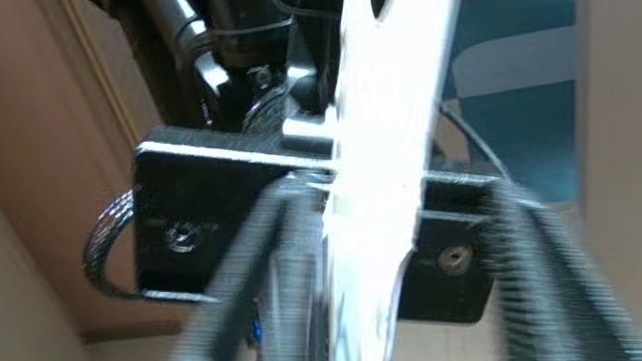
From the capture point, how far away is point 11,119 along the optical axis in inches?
52.43

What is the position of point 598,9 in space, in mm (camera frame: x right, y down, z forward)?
(408, -251, 907)

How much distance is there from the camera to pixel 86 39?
1.305 m

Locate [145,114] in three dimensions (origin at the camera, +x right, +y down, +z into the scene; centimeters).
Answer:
(-39.6, -14.6, 142.1)

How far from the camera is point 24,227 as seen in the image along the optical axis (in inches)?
57.55

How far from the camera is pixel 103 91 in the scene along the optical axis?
1.351 meters

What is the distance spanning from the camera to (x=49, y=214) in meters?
1.442

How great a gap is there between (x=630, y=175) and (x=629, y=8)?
24.4 cm

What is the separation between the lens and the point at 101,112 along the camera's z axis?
134.2cm

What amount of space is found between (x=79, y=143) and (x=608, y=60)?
105.1 centimetres

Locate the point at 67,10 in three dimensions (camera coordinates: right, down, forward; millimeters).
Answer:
(-505, -337, 1272)

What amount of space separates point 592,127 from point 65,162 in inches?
42.42

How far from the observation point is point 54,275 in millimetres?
1521

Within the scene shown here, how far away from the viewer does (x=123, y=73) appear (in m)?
1.375

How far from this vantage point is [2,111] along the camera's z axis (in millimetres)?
1326
